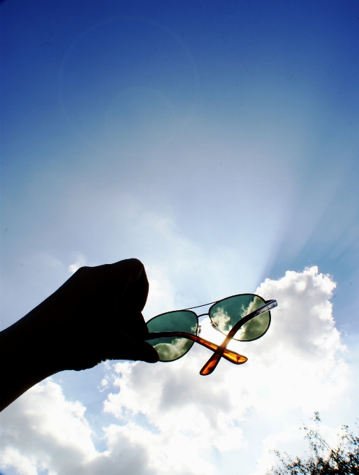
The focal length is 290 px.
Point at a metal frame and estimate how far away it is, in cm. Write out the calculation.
Location: (214, 346)
Opposite edges: (146, 339), (270, 318)
Size in pixels = sqrt((270 - 146)**2 + (339 - 318)**2) = 126 px
Actual size ~ 11.3 cm
Distance = focal length * actual size / size in pixels = 290 * 11.3 / 126 = 26.0 cm
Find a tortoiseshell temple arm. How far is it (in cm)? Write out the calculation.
Location: (203, 343)
Opposite edges: (147, 333), (247, 358)
Size in pixels = sqrt((247 - 147)**2 + (358 - 333)**2) = 103 px
Actual size ~ 9.1 cm
Distance = focal length * actual size / size in pixels = 290 * 9.1 / 103 = 25.6 cm
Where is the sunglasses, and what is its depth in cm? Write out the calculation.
Location: (222, 318)
Opposite edges: (149, 342), (276, 304)
Size in pixels = sqrt((276 - 149)**2 + (342 - 304)**2) = 133 px
Actual size ~ 14.5 cm
Distance = focal length * actual size / size in pixels = 290 * 14.5 / 133 = 31.6 cm
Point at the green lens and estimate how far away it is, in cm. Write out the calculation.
Location: (237, 313)
Opposite edges: (209, 309), (269, 323)
Size in pixels = sqrt((269 - 209)**2 + (323 - 309)**2) = 62 px
Actual size ~ 6.9 cm
Distance = focal length * actual size / size in pixels = 290 * 6.9 / 62 = 32.3 cm
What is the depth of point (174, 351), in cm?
31.7
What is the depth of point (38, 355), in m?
0.151
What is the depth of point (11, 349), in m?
0.142
